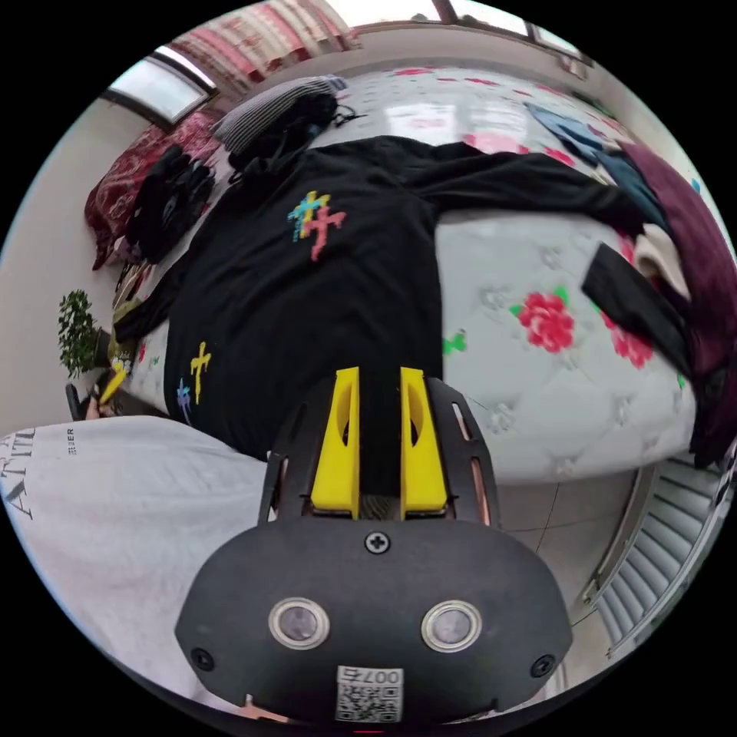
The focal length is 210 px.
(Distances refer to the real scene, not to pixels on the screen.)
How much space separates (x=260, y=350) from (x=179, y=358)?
1.016 ft

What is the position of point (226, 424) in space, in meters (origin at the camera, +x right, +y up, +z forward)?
(-0.261, -0.090, 0.340)

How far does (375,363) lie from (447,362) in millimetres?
91

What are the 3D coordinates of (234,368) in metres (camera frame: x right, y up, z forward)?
(-0.239, 0.011, 0.340)

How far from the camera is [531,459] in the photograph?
0.22 metres

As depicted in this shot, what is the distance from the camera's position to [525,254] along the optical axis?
240 millimetres

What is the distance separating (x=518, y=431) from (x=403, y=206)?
0.37 m

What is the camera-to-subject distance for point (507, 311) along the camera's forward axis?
0.800ft

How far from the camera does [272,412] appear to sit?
307 millimetres

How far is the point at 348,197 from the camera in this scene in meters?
0.32

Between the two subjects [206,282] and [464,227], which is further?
[206,282]

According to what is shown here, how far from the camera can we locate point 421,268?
266mm

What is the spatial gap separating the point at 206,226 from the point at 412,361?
69.6 cm

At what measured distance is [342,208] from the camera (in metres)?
0.32

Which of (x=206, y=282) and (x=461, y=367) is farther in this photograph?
(x=206, y=282)

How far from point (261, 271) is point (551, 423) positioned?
1.722ft

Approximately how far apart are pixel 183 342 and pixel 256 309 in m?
0.28

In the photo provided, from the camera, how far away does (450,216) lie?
0.903 ft

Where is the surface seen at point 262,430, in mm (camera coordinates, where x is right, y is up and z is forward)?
(-170, -88, 313)

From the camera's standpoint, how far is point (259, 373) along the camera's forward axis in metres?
0.32
